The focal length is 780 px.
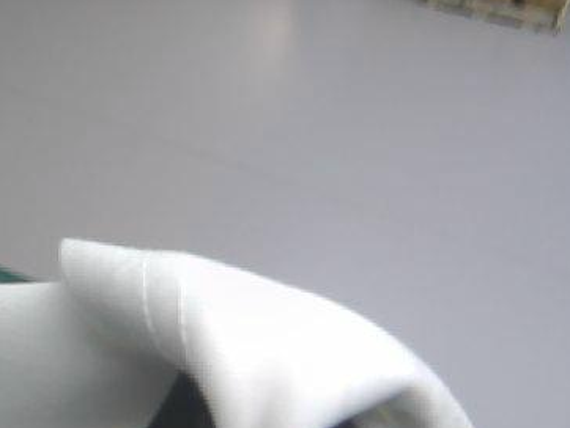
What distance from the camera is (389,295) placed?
2.31m

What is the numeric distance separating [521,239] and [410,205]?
39.1 centimetres

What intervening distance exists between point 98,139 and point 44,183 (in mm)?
350

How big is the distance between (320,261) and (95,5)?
6.667ft

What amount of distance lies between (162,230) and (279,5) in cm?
226.3

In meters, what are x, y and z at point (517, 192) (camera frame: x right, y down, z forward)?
(0.873, -0.080, 3.007)

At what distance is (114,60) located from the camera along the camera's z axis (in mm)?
3247

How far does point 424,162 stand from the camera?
3.06 metres

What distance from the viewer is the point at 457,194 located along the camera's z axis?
2.90m

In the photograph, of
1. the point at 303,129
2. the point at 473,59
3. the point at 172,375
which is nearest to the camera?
the point at 172,375

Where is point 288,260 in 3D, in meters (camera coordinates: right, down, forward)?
(0.011, 0.140, 2.342)

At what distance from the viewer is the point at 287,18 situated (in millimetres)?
4097

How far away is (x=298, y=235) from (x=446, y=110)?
4.454 feet

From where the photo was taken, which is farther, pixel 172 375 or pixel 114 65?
pixel 114 65

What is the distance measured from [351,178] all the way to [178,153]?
2.076 feet

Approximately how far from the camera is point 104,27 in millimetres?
3516

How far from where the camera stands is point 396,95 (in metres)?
3.55

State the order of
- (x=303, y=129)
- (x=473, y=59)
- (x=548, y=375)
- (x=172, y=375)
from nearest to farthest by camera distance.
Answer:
(x=172, y=375)
(x=548, y=375)
(x=303, y=129)
(x=473, y=59)

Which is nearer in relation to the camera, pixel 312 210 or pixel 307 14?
pixel 312 210

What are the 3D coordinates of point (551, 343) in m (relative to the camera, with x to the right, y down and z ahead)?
(0.756, 0.370, 2.279)

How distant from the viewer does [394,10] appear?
14.947 ft

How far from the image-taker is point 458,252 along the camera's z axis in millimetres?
2580
